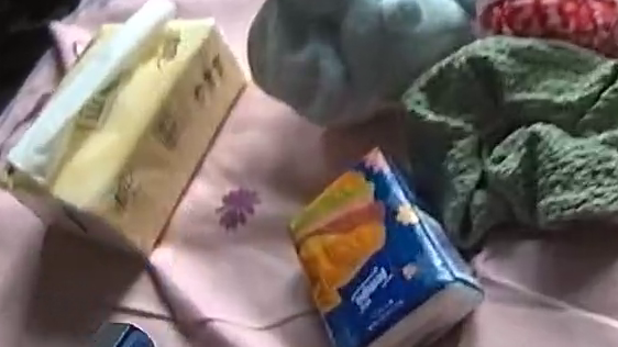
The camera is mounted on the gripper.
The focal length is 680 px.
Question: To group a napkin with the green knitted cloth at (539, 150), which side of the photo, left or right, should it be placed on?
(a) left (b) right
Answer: b

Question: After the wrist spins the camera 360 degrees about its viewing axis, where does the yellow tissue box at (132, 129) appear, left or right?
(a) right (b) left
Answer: b

